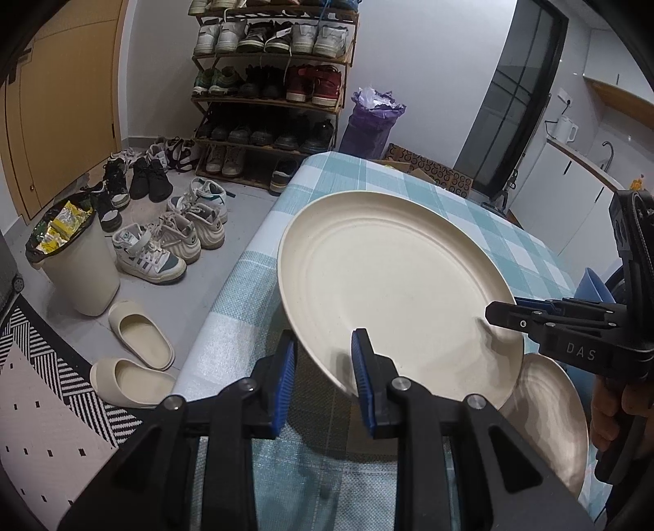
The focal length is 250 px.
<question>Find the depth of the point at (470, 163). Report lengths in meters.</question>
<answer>1.553 meters.</answer>
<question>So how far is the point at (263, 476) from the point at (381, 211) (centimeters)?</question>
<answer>20.9 centimeters.</answer>
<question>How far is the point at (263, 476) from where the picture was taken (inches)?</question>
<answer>4.0 inches.</answer>
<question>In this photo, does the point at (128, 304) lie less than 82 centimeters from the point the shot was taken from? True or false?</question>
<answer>True.</answer>
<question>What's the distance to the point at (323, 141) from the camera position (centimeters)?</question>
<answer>92.6 centimeters.</answer>
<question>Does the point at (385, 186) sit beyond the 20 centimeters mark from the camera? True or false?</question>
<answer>True.</answer>
